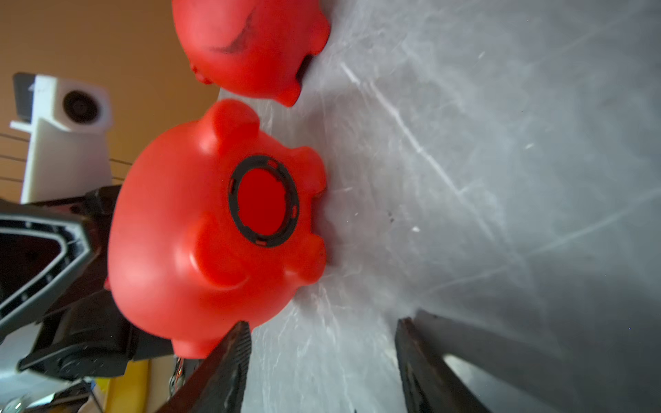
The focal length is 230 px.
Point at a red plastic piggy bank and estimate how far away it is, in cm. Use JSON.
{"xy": [214, 248], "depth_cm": 9.7}
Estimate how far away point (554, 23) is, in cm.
7.7
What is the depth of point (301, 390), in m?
0.141
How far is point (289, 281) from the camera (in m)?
0.123
